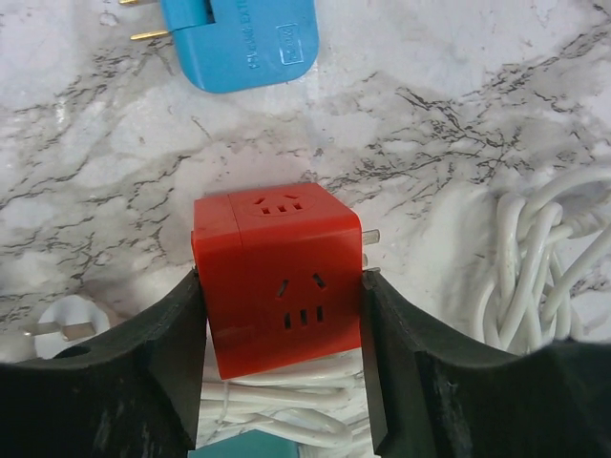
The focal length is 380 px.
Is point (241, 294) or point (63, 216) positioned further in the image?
point (63, 216)

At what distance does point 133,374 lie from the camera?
69 millimetres

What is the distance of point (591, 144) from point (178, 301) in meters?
0.245

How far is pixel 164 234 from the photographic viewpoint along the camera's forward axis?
7.10 inches

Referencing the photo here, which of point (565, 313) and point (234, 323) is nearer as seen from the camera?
point (234, 323)

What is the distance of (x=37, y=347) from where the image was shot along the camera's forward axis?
0.161m

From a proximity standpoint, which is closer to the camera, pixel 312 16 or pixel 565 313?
pixel 312 16

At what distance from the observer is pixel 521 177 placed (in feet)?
0.710

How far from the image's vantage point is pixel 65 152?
159 millimetres

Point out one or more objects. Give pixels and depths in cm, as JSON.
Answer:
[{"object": "red cube plug", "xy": [277, 277], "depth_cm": 12.7}, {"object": "blue adapter", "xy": [243, 38], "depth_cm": 14.5}]

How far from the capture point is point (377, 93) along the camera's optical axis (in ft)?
0.594

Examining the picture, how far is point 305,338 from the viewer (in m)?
0.139

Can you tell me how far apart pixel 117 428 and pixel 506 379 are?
0.207 ft

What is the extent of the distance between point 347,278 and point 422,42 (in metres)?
0.122

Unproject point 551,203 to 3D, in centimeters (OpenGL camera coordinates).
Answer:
(12.5, 1.4, -19.0)

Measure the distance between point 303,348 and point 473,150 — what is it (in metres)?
0.142

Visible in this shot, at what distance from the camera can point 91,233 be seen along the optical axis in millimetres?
172

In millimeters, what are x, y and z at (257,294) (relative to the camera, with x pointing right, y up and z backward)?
(-17, -21, -128)
